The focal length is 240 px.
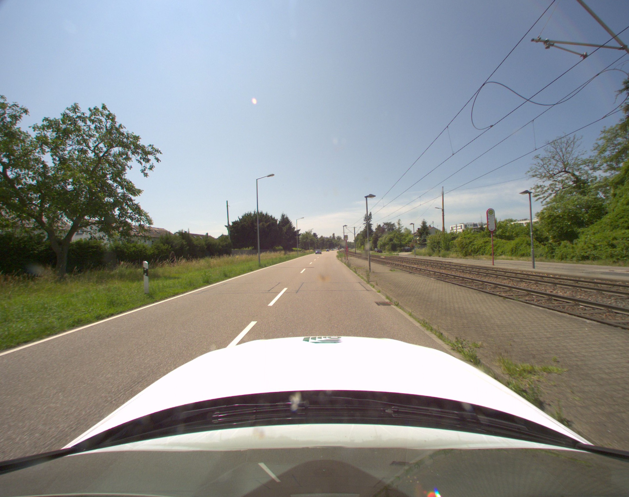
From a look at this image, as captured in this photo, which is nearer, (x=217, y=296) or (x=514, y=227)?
(x=217, y=296)

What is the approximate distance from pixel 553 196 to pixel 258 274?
3605 centimetres

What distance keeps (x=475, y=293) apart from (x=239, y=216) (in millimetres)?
55204

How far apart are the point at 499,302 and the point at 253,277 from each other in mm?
10910

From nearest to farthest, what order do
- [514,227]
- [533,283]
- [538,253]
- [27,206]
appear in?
1. [533,283]
2. [27,206]
3. [538,253]
4. [514,227]

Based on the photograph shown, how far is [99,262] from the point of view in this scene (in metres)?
18.2

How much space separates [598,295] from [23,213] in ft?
80.0

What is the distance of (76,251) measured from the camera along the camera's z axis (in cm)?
1640

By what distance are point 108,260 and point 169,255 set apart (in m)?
6.82

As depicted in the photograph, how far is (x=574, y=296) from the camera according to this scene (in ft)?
23.4

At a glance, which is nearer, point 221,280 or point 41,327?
point 41,327

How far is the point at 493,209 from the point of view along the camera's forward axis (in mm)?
16397

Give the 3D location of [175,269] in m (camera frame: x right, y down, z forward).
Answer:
(-9.46, 1.43, 15.53)

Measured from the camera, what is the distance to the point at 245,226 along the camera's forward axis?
181 ft

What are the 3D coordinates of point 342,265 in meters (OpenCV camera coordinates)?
(2.23, 1.68, 22.10)

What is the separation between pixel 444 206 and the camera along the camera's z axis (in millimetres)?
39661

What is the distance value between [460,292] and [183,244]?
29633 mm

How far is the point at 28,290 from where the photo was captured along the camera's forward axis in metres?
8.18

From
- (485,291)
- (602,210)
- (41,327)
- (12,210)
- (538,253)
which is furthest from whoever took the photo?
(602,210)

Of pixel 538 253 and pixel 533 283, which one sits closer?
pixel 533 283

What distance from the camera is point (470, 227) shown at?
54.6m

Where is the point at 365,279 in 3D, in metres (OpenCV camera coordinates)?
(2.28, 1.56, 11.51)

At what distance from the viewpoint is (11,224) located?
14.0 metres
